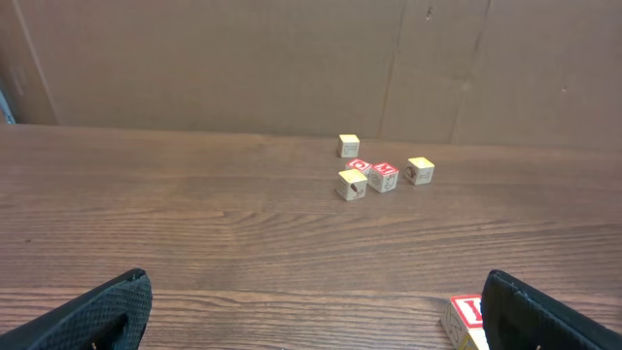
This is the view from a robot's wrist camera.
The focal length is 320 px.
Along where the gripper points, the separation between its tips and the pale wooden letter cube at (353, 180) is 30.9 cm.
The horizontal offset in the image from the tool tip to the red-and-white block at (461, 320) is 12.0 cm right.
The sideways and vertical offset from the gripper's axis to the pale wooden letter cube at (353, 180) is 5.5 cm right and 12.1 cm down.
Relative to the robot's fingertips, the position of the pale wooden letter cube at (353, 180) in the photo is higher.
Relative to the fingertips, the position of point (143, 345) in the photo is lower.
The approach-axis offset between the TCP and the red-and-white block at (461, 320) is 10.3 cm.
